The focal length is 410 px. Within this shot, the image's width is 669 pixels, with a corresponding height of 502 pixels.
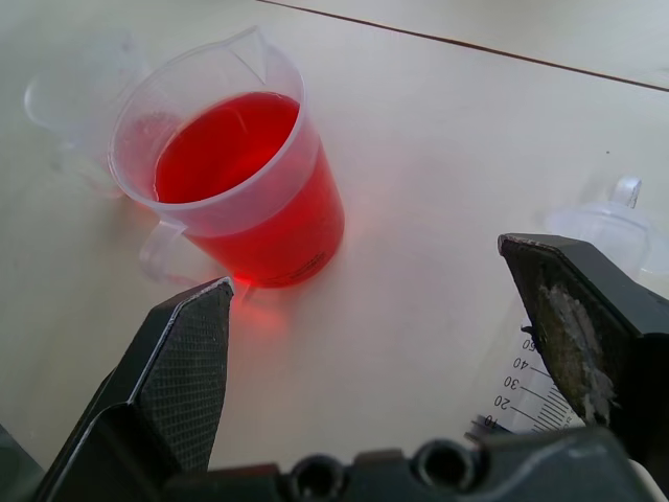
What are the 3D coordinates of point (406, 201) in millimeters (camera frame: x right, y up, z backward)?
(44, 28, -235)

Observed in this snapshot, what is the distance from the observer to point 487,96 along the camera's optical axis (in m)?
0.259

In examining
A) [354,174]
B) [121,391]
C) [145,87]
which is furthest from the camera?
[354,174]

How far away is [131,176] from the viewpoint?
167mm

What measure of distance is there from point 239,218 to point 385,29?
219 mm

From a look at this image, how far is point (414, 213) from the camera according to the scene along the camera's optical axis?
23.1 centimetres

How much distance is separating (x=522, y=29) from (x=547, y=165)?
115 millimetres

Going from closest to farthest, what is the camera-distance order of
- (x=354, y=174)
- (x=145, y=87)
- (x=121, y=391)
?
(x=121, y=391), (x=145, y=87), (x=354, y=174)

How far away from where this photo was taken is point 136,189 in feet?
0.531

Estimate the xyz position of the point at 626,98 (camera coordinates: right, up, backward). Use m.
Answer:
(0.176, 0.089, -0.242)

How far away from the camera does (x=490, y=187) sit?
0.230 meters

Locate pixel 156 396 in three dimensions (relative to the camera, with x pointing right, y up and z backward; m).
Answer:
(-0.027, -0.023, -0.064)

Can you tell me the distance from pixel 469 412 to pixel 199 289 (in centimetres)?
14.5

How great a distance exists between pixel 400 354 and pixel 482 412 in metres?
0.044

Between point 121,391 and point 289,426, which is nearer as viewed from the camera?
point 121,391

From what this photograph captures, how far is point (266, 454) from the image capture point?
19.3 cm

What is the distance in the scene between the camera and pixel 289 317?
21.8cm

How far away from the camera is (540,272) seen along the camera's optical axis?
8.3cm

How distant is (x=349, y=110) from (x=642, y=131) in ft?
0.553

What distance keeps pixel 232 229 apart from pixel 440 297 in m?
0.109

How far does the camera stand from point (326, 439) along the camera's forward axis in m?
0.191

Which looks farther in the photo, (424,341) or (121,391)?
(424,341)
